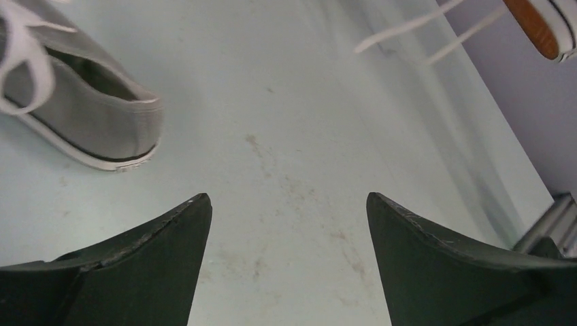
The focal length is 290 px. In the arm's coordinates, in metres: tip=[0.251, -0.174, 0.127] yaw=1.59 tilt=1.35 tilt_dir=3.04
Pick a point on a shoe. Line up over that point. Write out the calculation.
Shoe: at (75, 98)
Going straight down, the gripper lands at: (220, 239)
Error right in the image: about -0.118 m
Error up in the image: about 0.073 m
Image right, in the arm's axes = (cos(yaw), sin(yaw)) = (cos(1.59), sin(1.59)) = (-0.019, 1.000)
Image up, in the arm's axes = (-sin(yaw), cos(yaw)) = (-1.000, -0.019)
Move = error right * image right + error up * image up = -0.118 * (-0.019, 1.000) + 0.073 * (-1.000, -0.019) = (-0.071, -0.119) m
New position = tip + move = (0.251, -0.174) + (-0.071, -0.119) = (0.180, -0.293) m
Distance to move = sqrt((-0.071)^2 + (-0.119)^2) = 0.139 m
Lined up before the move (within 0.02 m)? 0.139 >= 0.02, so no
